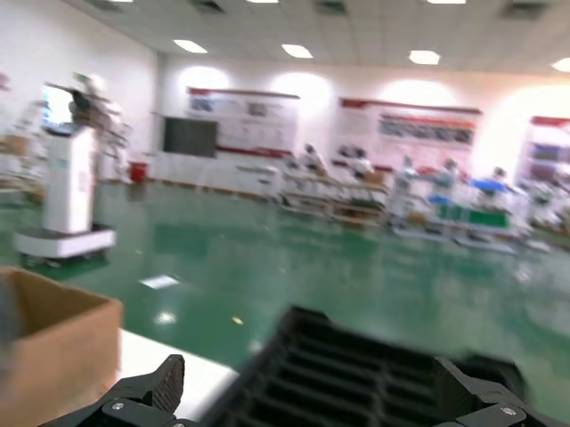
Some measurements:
Tell me the distance from the camera to the point at (516,289). Answer in feet. Just the number.
=> 12.4
From where this photo was taken, how far away is the point at (125,363) (feet)? Just the number.
=> 2.1
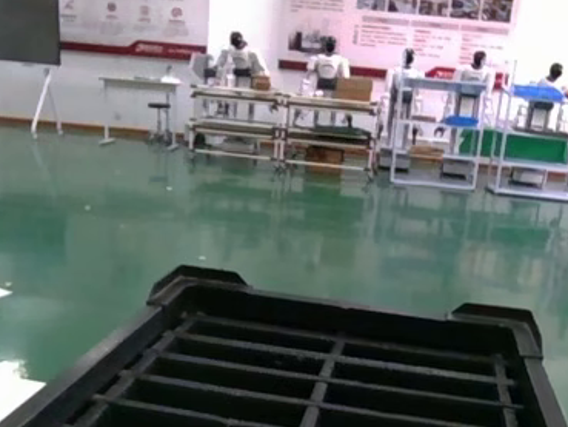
Tell me the distance from the camera to the point at (57,231). Answer in feet. Just the number.
=> 12.1
From where this photo was taken, how far away is the point at (320,33) (feet)? Just the number.
=> 20.3
